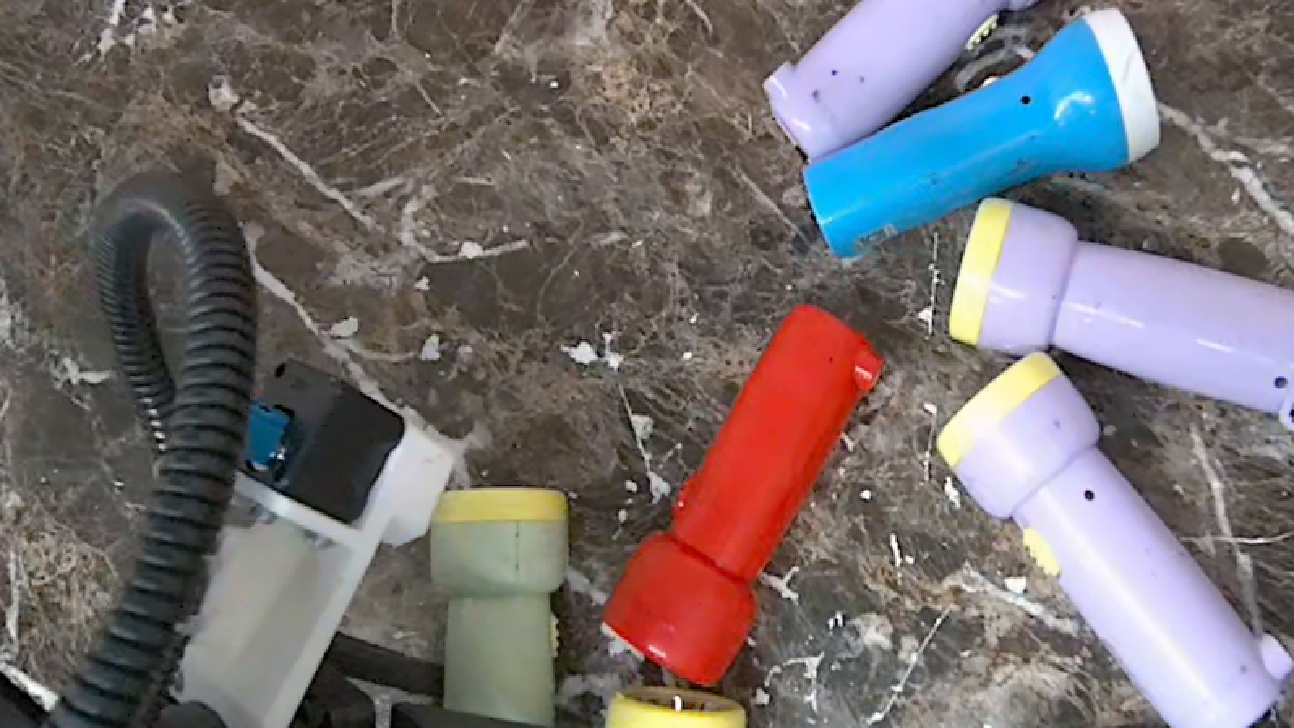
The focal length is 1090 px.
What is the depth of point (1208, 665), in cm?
31.8
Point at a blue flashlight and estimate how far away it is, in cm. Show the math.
Location: (989, 138)
Endpoints: (820, 222), (1147, 71)
Size in the image = sqrt((1147 - 820)**2 + (222 - 71)**2) = 360 px
Physical size ~ 11.2 cm
Depth = focal length * physical size / size in the image = 1090 * 11.2 / 360 = 33.9 cm
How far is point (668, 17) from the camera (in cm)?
42.9
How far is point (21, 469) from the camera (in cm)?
45.0
